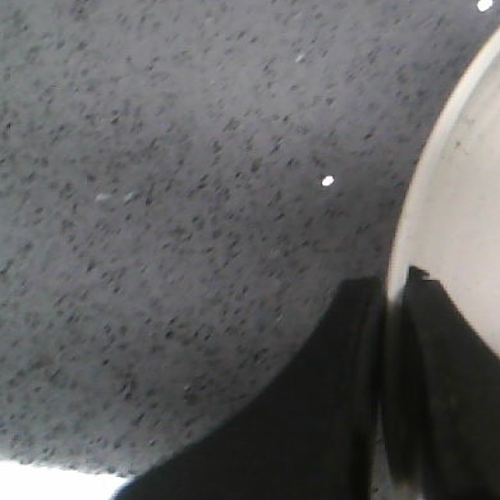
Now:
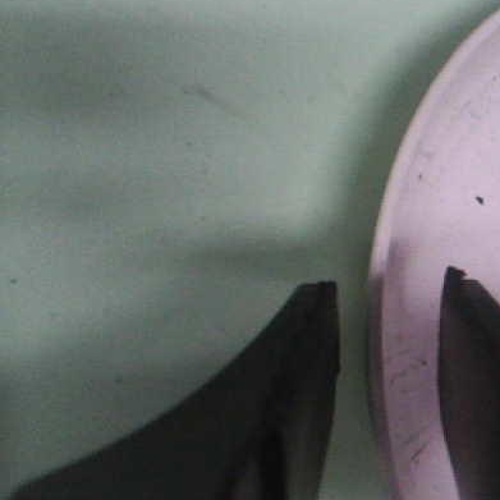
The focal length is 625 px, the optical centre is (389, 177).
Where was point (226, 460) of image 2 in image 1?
on the gripper
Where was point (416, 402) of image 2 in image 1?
out of view
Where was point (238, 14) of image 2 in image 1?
out of view
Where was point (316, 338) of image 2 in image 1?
on the gripper
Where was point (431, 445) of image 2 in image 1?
out of view
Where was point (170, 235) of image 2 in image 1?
out of view
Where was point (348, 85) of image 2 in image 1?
out of view
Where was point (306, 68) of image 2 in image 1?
out of view
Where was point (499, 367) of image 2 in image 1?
on the gripper
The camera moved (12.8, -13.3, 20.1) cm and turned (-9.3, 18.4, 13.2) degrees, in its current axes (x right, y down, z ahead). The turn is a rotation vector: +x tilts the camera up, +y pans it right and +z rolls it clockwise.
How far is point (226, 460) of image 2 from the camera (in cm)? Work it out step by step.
Match in image 1: it moves with the camera, so can't triangulate
Depth by eye: about 6.3 cm
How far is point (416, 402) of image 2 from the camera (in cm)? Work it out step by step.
Match in image 1: out of view, so can't triangulate
Depth by eye: about 14.5 cm
